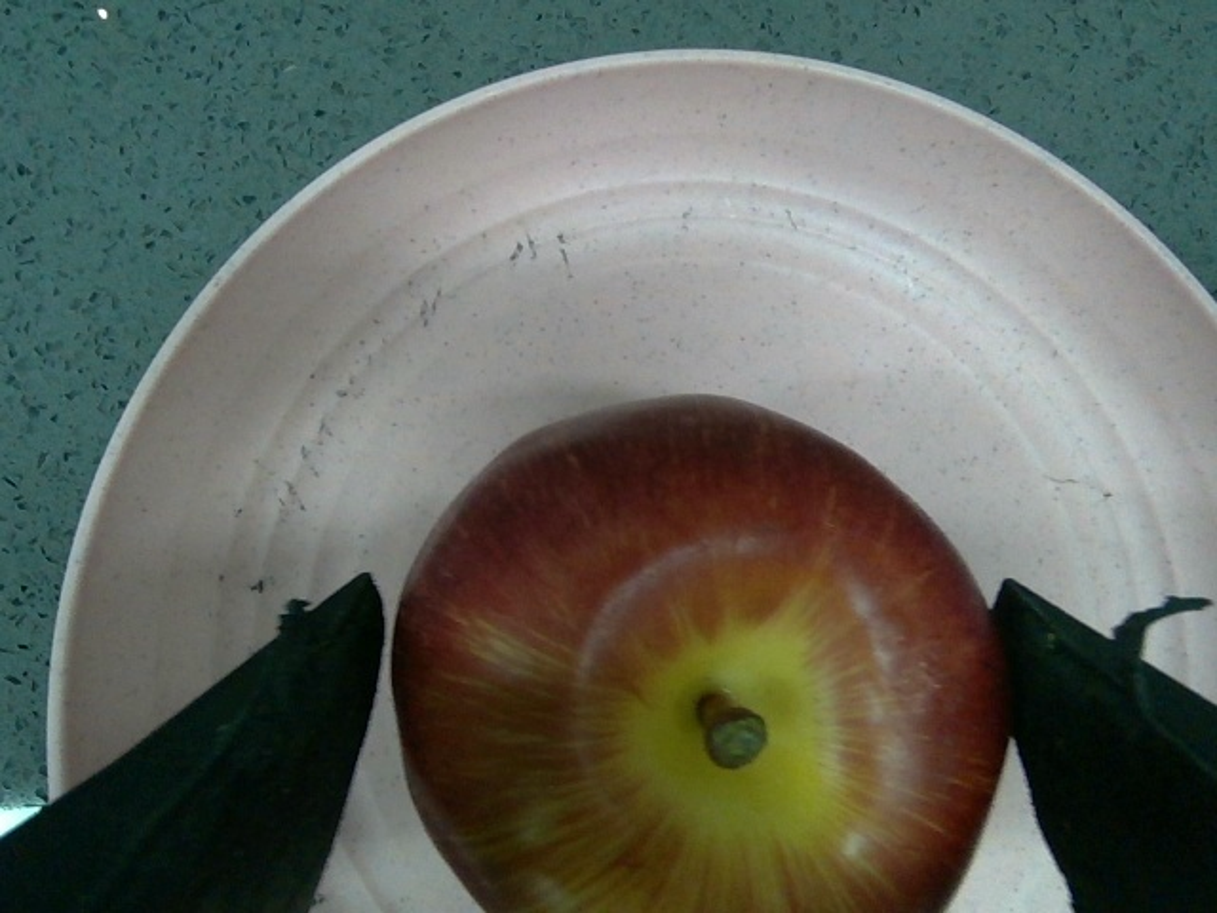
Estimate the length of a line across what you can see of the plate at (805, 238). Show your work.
True size ≈ 20.2 cm
Opposite edges: (102, 461), (1201, 288)
Apparent size = √((1201 - 102)² + (461 - 288)²) = 1113 px
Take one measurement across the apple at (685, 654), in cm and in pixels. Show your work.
True size ≈ 7.0 cm
Opposite edges: (392, 654), (1001, 654)
Apparent size = 1001 - 392 = 609 px
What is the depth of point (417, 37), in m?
0.177
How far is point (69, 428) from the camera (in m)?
0.153
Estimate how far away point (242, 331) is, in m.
0.135
